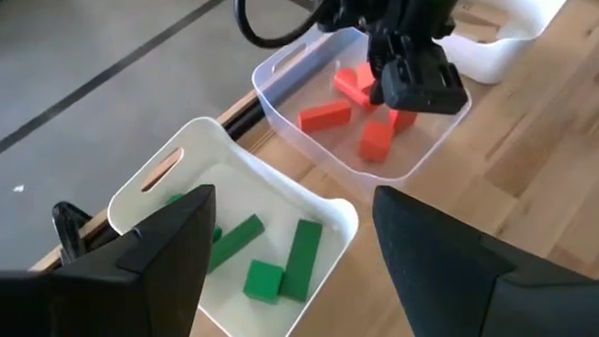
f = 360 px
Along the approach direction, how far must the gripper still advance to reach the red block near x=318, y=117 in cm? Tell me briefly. 30.7 cm along the approach axis.
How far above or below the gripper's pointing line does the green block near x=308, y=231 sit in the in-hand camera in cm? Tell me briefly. Shift 15.0 cm down to line up.
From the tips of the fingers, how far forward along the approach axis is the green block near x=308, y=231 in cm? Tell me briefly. 20.6 cm or so.
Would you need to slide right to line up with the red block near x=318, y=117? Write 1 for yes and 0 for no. 1
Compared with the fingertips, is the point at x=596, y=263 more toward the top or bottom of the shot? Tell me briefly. The point at x=596, y=263 is closer to the bottom edge than the fingertips.
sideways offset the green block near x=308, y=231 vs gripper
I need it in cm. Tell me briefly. 2.9 cm right, roughly.
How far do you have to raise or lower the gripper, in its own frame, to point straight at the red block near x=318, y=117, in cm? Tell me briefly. Move 6.2 cm down.
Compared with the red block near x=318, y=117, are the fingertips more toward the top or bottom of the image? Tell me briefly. The fingertips are nearer the bottom of the image than the red block near x=318, y=117.
